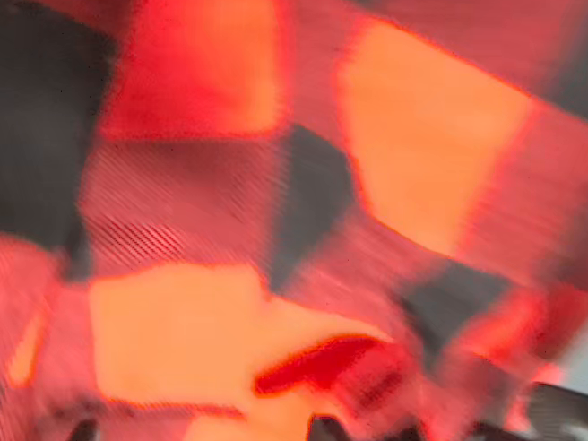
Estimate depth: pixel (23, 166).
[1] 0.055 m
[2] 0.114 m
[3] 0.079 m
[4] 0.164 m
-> [2] 0.114 m
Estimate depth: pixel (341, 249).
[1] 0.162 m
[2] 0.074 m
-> [1] 0.162 m
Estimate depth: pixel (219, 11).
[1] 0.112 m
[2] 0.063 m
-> [1] 0.112 m
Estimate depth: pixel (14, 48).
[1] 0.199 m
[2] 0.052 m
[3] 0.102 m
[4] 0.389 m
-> [3] 0.102 m
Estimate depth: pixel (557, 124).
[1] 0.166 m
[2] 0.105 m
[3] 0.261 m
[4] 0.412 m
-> [1] 0.166 m
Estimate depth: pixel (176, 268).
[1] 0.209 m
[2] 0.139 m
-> [2] 0.139 m
